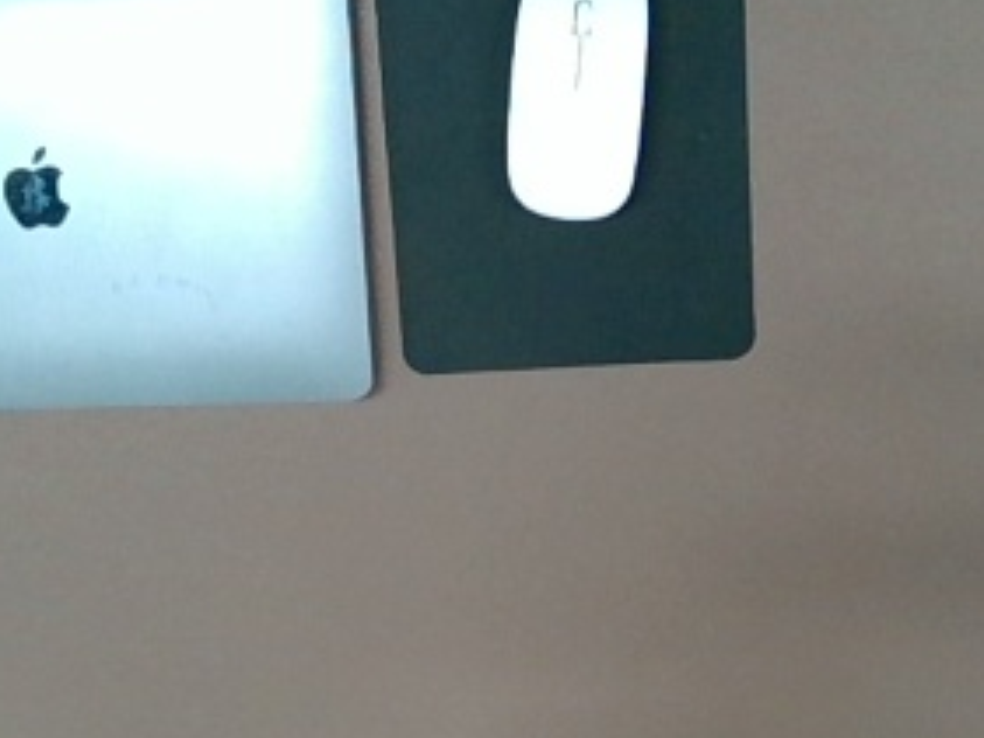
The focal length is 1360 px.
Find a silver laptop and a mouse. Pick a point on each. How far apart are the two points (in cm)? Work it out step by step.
Silver laptop: at (33, 173), depth ≈ 62.1 cm
Mouse: at (586, 5), depth ≈ 58.7 cm
Offset in the image plane ≈ 26.2 cm
Depth offset = 62.1 − 58.7 = 3.4 cm
Distance = √(offset in the image plane² + depth offset²) = √(26.2² + 3.4²) = 26.4 cm
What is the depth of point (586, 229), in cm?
62.3
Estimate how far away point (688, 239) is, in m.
0.623
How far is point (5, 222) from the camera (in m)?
0.627
